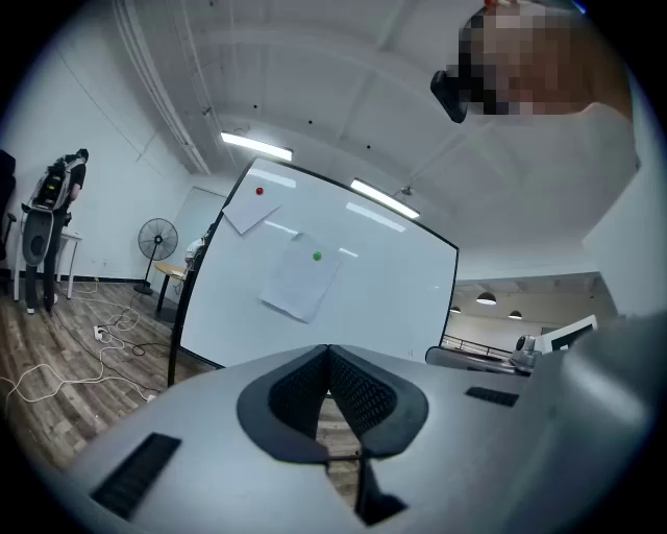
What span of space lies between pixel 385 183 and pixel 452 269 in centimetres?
284.1

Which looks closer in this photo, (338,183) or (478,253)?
(338,183)

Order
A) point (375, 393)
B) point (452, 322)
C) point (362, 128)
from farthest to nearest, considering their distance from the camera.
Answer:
point (452, 322)
point (362, 128)
point (375, 393)

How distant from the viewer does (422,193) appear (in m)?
2.729

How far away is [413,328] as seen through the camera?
657 millimetres

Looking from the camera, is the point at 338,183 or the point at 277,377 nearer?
the point at 277,377

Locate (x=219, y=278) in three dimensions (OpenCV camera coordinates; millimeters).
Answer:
(-411, 42, 498)

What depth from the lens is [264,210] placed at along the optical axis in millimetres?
557

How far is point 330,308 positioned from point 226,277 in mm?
400

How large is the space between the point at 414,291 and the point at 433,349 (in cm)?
59.8

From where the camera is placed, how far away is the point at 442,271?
2.394ft

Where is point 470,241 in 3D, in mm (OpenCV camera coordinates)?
(2478, -467, 2279)

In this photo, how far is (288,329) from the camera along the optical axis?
537mm

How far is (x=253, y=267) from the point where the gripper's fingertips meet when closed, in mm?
516

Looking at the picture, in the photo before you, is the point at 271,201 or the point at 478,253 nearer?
the point at 271,201

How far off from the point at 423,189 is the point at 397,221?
108.91 inches

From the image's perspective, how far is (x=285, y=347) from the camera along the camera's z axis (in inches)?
20.70

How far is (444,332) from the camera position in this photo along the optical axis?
2.308ft

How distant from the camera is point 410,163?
231.8cm

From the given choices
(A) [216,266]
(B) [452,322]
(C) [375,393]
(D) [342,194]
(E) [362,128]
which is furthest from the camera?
(B) [452,322]

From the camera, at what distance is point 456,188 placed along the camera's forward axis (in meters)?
2.211

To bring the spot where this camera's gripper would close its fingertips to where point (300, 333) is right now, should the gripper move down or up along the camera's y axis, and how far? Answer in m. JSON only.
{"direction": "down", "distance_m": 0.188}

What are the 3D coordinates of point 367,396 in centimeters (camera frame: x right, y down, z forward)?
(1.7, 6.5, 6.4)

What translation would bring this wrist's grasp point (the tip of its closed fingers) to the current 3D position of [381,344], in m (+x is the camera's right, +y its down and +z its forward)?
(0.201, 0.276, 0.503)

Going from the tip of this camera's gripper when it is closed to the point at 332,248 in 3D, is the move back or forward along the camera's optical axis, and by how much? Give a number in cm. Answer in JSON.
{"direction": "forward", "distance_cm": 49.5}

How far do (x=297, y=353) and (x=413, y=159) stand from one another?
124.65 inches

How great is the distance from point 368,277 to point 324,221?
28.7 centimetres
